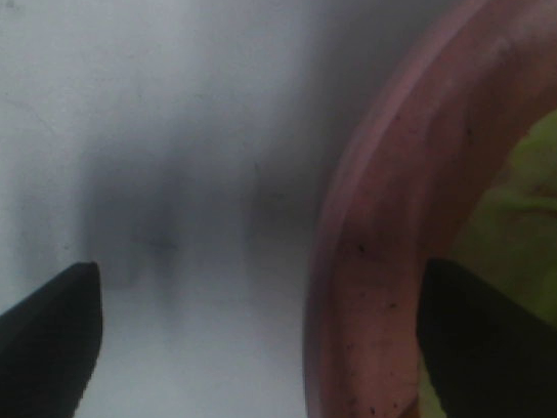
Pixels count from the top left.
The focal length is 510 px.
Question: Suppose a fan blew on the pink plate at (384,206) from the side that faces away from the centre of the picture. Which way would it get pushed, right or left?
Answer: left

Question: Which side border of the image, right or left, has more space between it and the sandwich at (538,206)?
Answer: left

